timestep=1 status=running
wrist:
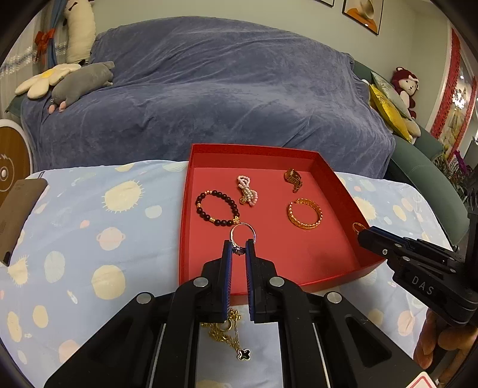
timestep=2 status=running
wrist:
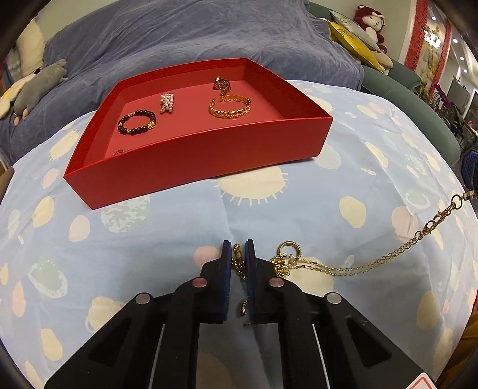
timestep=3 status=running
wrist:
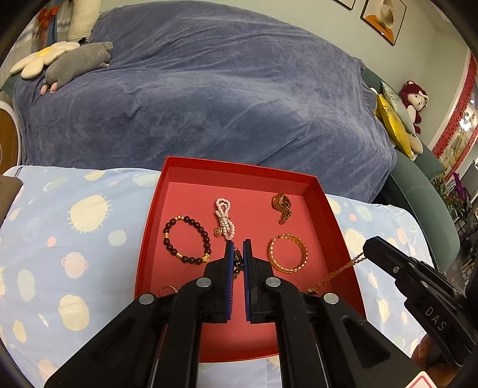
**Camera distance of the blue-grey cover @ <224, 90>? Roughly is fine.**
Around 0.61 m

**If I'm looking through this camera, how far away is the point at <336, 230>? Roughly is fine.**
Around 0.23 m

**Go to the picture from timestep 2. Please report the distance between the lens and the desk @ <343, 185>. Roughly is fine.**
Around 0.17 m

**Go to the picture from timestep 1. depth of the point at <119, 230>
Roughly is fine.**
Around 0.20 m

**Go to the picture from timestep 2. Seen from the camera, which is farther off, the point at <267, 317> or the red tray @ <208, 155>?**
The red tray @ <208, 155>

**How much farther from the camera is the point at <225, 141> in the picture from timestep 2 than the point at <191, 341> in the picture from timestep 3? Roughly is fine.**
0.08 m

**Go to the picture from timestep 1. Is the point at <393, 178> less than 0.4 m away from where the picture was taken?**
Nope

